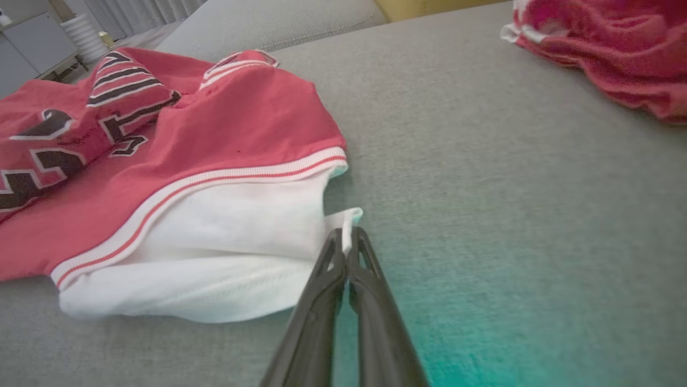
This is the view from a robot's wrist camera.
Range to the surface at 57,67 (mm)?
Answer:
Looks like 2040 mm.
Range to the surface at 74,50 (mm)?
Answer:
Looks like 2191 mm.
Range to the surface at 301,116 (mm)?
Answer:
Looks like 143 mm.
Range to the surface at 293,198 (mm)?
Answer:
Looks like 119 mm.
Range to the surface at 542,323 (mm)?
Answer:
Looks like 93 mm.
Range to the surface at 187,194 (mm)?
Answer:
Looks like 128 mm.
